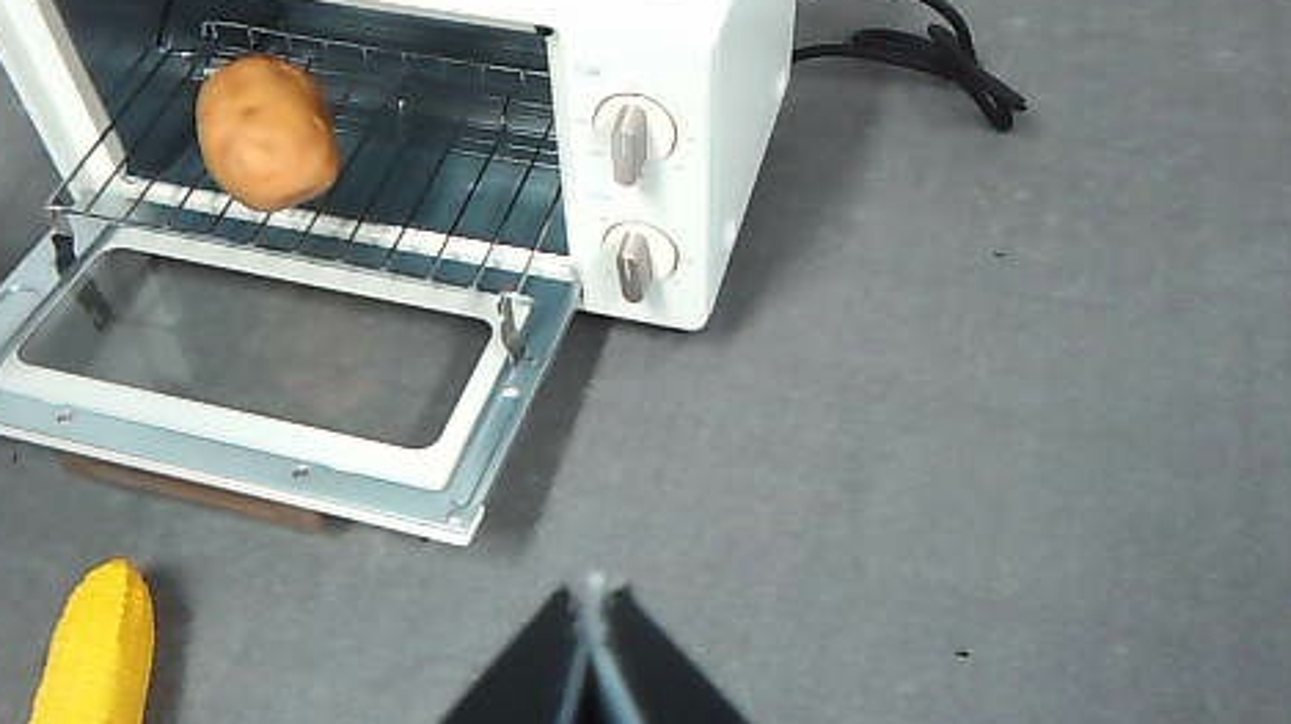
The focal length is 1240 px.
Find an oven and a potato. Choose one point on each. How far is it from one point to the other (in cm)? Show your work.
Oven: at (532, 1), depth ≈ 50.2 cm
Potato: at (268, 147), depth ≈ 56.2 cm
Gap across the image ≈ 13.2 cm
Depth gap = 56.2 - 50.2 = 6.0 cm
Distance = √(gap across the image² + depth gap²) = √(13.2² + 6.0²) = 14.5 cm
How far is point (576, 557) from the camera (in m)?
0.579
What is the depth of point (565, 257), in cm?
61.8
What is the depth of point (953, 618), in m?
0.551
